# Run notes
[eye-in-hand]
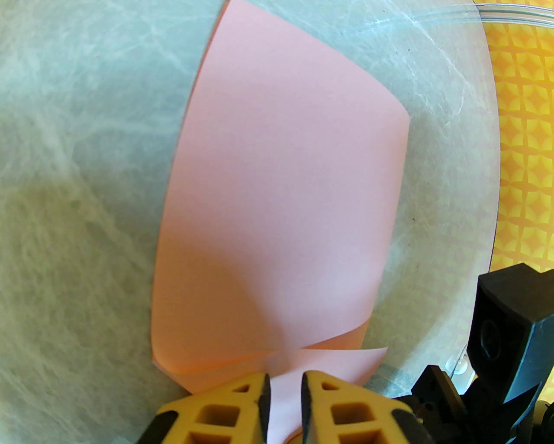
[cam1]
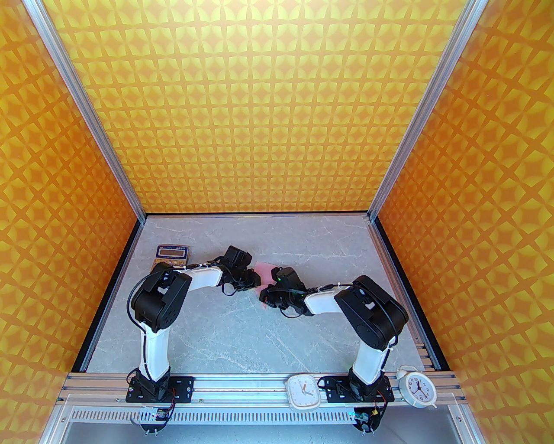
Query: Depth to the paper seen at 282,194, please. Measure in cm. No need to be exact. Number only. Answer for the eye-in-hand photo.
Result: 8
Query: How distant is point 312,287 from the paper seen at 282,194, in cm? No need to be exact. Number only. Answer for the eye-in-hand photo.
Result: 3
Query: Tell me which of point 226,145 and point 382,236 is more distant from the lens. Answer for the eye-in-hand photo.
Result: point 382,236
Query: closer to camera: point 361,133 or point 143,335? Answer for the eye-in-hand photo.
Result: point 143,335
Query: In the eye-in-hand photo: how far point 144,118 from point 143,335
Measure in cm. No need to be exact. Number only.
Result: 5
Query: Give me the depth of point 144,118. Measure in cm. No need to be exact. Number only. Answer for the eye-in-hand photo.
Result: 5
